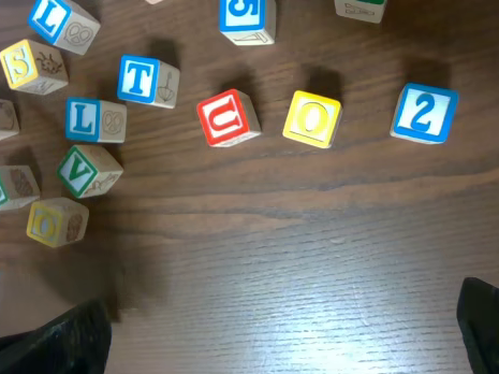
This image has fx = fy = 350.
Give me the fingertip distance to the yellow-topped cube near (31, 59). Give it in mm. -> 279 mm from the fingertips.
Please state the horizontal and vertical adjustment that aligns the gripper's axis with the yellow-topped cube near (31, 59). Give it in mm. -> Shift 182 mm left and 54 mm up.
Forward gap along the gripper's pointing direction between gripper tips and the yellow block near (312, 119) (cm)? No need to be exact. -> Still 14 cm.
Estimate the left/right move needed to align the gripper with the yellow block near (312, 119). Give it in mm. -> Just about 24 mm right.
